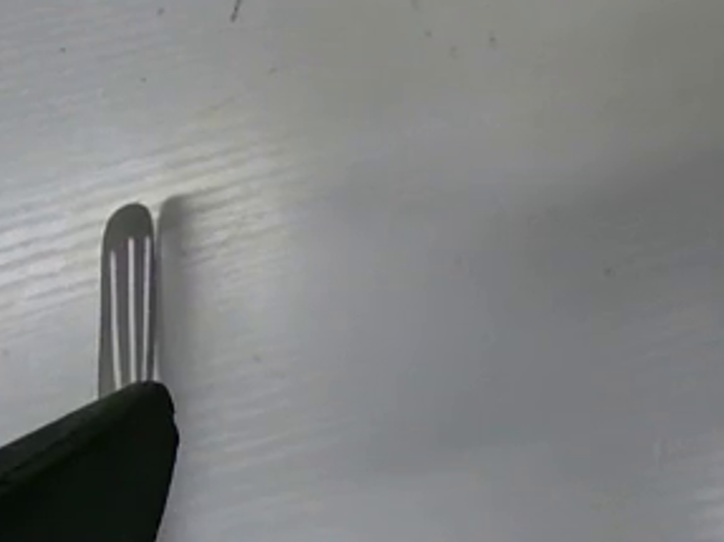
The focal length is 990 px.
From where the picture was taken, the spot at <147, 336> is about 275 millimetres away.
distance from the spot at <147, 336> to the spot at <644, 313> is roughly 134 millimetres
The distance separating the spot at <298, 61> and the spot at <599, 170> is roughly 84 millimetres.
The distance from the camera to the spot at <339, 228> is 268 millimetres.
The camera sees the spot at <599, 170> at a depth of 261 millimetres.
Along the camera's viewing axis, the spot at <384, 107> is 263 millimetres out.
